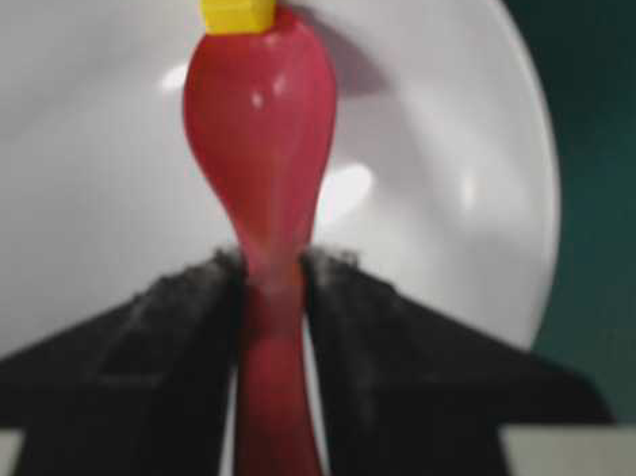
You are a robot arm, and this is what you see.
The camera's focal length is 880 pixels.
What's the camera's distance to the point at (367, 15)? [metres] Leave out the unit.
0.201
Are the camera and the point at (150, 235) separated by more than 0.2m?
yes
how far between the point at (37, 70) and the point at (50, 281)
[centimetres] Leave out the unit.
5.6
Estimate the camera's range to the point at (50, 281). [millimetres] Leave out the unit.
233
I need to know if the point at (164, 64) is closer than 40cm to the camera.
yes
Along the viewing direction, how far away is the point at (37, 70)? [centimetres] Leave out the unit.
21.7
